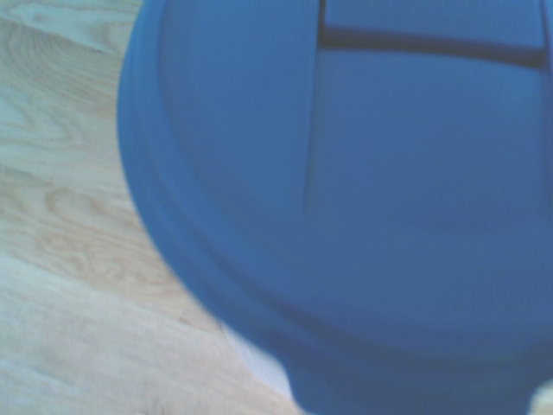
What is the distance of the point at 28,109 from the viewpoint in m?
0.351

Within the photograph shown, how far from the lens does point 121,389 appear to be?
0.921ft

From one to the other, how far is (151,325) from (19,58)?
0.699 ft

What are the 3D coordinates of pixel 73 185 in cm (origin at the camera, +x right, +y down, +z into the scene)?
(-12.8, -1.1, 32.9)

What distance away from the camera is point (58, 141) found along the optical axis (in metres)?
0.342

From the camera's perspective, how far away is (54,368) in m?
0.284

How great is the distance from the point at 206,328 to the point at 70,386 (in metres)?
0.076

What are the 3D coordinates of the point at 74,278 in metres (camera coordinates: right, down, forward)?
(-0.117, 0.044, 0.305)

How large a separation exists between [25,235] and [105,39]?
0.497 feet

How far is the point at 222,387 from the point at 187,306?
49 millimetres

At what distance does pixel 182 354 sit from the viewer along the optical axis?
0.950 ft

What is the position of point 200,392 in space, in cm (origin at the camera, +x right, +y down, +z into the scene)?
(-4.2, 10.2, 28.2)

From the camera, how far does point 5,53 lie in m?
0.368

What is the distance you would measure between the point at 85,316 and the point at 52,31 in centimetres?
20.9

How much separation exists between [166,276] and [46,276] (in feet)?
0.224

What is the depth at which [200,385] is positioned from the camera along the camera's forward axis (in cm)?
28.3

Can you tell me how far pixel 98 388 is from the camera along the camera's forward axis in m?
0.280

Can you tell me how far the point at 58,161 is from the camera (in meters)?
0.336
